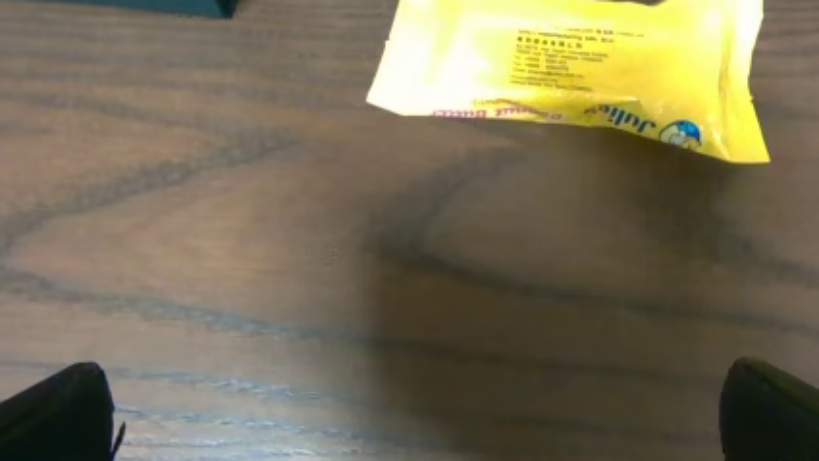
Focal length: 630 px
(1) Based on this wrist cam shot, is the yellow packet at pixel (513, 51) left of where the TCP is now?
Solution: No
(2) What's the forward offset of the yellow packet from the fingertips along the tool axis? Answer in m.
Solution: 0.132
